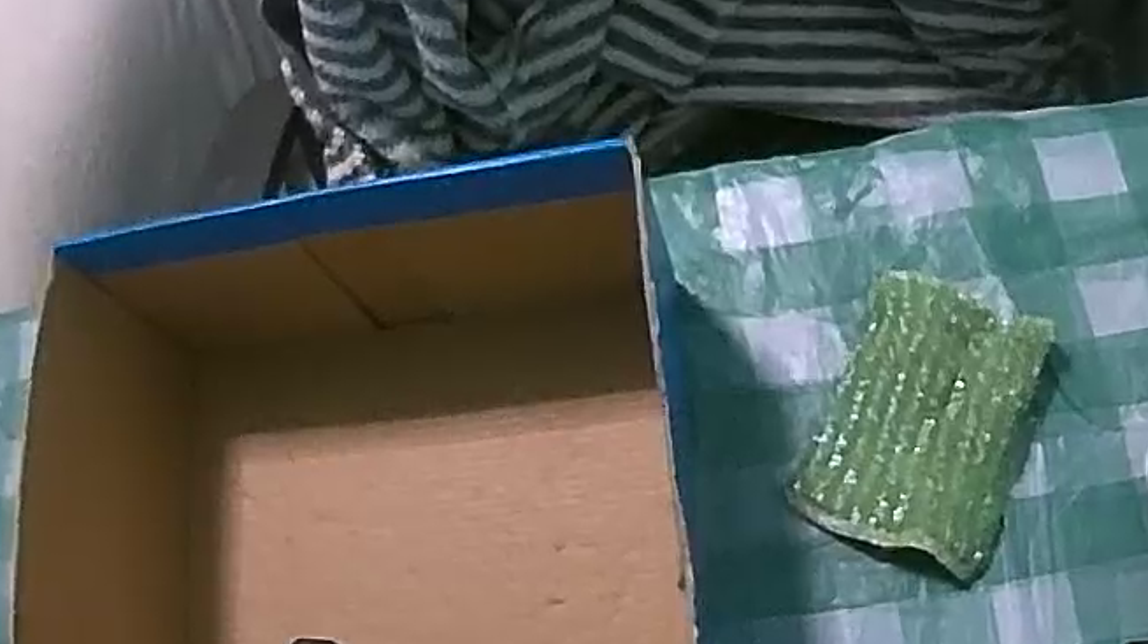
From this photo, how wide is the green knitted cloth located at (924, 423)?
A. 3.9 centimeters B. 7.7 centimeters
B
What distance separates the green knitted cloth located at (924, 423) from the camera?
A. 39.2 centimeters B. 18.6 centimeters
A
